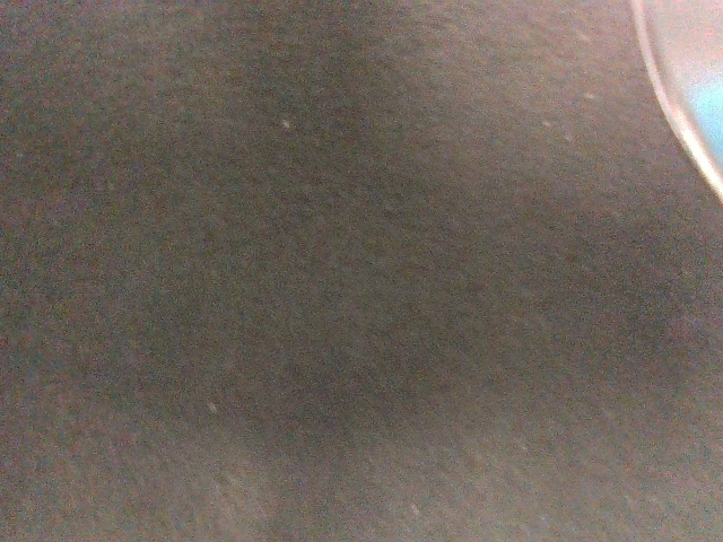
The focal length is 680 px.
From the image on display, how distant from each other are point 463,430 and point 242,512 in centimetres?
3.9

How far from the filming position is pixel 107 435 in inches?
4.44

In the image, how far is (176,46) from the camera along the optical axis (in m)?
0.111

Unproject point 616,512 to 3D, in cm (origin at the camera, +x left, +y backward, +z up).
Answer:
(-4.1, -11.2, -3.9)

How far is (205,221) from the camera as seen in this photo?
0.366ft

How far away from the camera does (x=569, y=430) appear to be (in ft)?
0.367

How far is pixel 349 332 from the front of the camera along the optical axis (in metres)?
0.112

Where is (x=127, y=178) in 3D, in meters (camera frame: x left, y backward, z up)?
(0.038, -0.112, 0.015)

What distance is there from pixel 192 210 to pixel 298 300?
0.023 m

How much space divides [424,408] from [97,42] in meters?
0.079

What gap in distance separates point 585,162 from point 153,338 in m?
0.076

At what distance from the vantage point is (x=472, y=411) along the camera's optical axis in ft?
0.367

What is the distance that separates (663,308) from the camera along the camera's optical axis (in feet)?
0.365

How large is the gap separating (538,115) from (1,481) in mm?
105

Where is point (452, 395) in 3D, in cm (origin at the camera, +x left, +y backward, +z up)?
(-1.5, -11.2, -2.0)

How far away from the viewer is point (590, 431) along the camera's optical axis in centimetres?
11.2

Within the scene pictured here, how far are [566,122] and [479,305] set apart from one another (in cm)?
3.3

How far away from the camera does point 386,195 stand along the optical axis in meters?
0.111
